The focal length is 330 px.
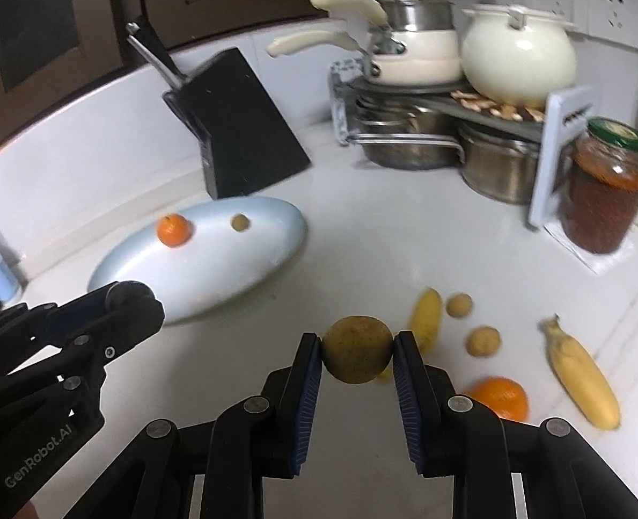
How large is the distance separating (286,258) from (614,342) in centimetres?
35.9

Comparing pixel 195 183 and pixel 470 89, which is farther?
pixel 195 183

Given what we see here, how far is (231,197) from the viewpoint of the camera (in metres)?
0.501

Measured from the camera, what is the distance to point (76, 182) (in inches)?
18.11

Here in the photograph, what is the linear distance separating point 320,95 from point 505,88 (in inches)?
14.53

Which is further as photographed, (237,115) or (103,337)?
(237,115)

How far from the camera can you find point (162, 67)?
0.348 m

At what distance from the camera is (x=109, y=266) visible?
410 mm

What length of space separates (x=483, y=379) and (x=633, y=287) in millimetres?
224

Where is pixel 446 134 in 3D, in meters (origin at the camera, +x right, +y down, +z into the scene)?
(0.182, -0.183, 0.430)

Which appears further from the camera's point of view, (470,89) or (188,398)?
(470,89)

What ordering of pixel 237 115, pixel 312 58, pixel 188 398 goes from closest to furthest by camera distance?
pixel 188 398 < pixel 237 115 < pixel 312 58

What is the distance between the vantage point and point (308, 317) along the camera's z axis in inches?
12.10

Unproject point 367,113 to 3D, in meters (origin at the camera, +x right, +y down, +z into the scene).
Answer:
(0.072, -0.227, 0.476)

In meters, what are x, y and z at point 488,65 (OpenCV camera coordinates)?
(0.195, -0.232, 0.306)

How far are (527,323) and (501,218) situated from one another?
16.8 centimetres

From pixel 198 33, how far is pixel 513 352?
0.668 metres

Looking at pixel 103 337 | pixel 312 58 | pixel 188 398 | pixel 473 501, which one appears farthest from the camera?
pixel 312 58

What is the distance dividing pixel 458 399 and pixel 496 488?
31 millimetres

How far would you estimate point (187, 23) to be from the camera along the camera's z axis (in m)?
0.452

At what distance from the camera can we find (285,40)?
0.360 metres

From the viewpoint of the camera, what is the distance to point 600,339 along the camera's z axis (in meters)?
0.212

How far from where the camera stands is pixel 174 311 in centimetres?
33.5
